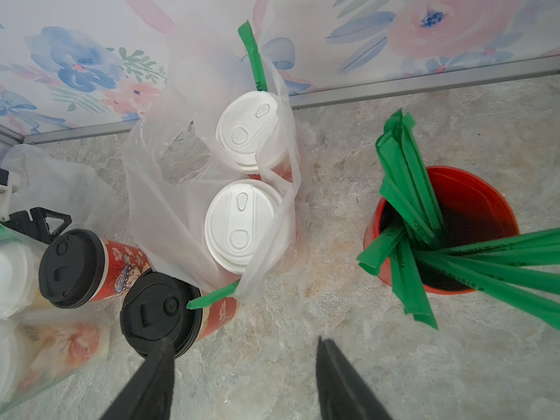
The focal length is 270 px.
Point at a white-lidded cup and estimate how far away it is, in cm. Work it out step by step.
Location: (247, 123)
Opposite edges: (242, 94), (257, 174)
Size in the image = sqrt((257 - 242)^2 + (174 - 94)^2) = 81 px
Physical size ≈ 8.3 cm
Distance = focal length * physical size / size in the image = 270 * 8.3 / 81 = 27.7 cm
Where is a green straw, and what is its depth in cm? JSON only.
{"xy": [261, 81], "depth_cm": 28.9}
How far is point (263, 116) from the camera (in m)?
0.283
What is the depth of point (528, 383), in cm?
30.4
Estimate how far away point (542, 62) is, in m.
0.387
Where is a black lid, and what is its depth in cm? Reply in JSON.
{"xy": [73, 258], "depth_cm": 32.2}
